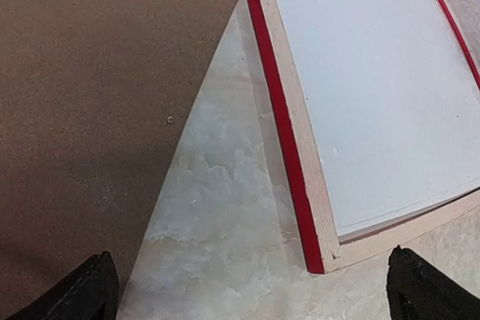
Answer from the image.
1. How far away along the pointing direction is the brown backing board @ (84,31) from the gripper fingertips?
about 15.1 cm
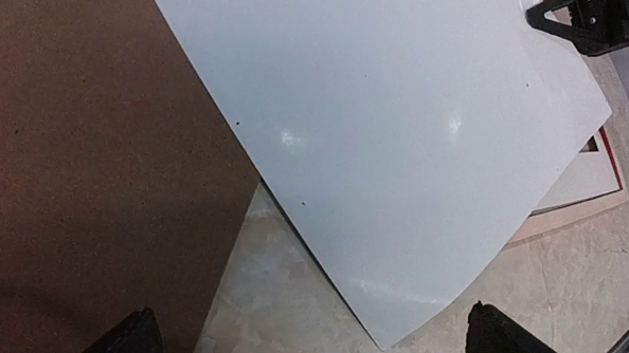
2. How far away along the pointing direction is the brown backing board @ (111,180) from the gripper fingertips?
about 8.6 cm
